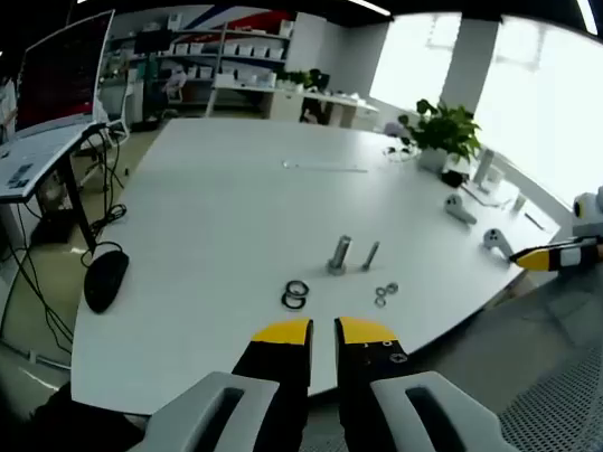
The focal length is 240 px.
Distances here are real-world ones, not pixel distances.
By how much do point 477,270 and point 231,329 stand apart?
54.9 cm

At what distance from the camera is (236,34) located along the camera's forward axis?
12.676 ft

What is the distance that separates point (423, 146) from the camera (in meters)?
0.936

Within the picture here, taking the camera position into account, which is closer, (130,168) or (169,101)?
(130,168)

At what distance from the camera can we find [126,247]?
0.347m

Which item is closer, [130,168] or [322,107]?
[130,168]

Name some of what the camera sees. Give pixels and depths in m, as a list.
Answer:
- thick stud (339, 255): 0.382 m
- thinner bolt (370, 255): 0.401 m
- worktop (237, 209): 0.496 m
- small washers (380, 291): 0.379 m

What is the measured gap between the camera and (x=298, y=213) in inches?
20.68

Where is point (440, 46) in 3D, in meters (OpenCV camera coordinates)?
(2.213, -2.909, 2.519)

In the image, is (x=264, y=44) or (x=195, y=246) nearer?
(x=195, y=246)

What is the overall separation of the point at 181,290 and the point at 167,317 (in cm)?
5.1

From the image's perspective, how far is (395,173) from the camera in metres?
0.852

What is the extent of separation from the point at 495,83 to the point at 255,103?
4561mm

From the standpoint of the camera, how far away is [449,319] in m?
0.338

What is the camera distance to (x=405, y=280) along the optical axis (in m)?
0.407

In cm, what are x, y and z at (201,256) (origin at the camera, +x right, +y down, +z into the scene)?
(-16.9, 5.3, 37.6)

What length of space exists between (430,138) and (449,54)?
10.426 feet

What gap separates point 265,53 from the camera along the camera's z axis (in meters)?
4.251
